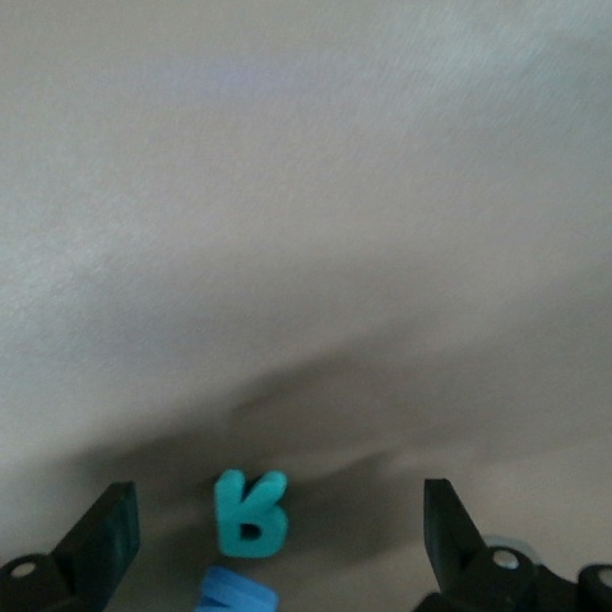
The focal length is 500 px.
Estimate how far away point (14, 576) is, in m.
0.100
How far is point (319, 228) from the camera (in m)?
0.164
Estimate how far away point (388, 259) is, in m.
0.165
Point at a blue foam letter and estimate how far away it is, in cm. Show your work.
Position in the image: (253, 525)
Edge pixels: (216, 514), (284, 514)
Apparent span = 284 - 216 = 68 px
True span ~ 2.6 cm
Depth = focal length * true span / apparent span = 500 * 2.6 / 68 = 19.1 cm
